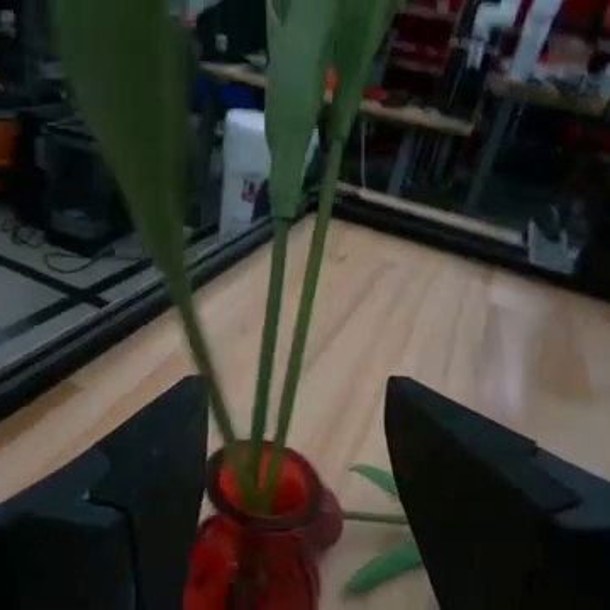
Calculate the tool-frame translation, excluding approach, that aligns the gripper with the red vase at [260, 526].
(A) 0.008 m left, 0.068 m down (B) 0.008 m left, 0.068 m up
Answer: A
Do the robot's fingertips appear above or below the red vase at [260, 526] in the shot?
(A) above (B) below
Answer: A
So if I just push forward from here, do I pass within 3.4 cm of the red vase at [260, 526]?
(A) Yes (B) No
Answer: B
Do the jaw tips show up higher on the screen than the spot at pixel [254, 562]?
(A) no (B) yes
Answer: B
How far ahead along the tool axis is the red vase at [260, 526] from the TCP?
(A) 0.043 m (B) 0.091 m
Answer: A
